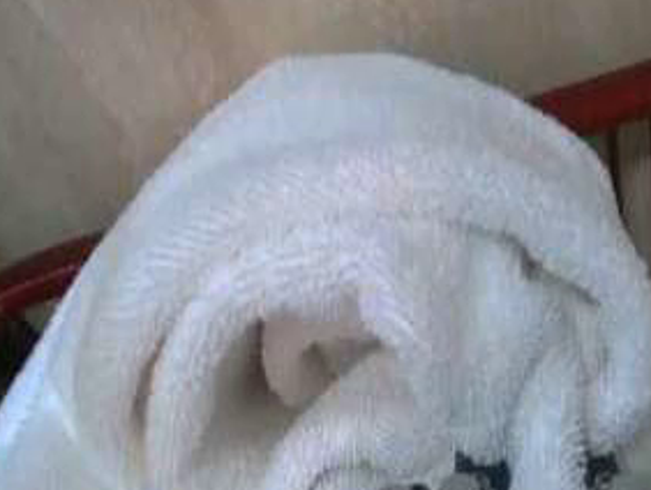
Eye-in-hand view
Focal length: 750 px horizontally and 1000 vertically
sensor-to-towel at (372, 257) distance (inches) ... 7
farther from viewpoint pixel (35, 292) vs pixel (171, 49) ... pixel (35, 292)
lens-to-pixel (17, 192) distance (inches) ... 14
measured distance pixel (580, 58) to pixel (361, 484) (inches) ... 7
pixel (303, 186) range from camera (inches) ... 7
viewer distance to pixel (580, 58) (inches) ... 11
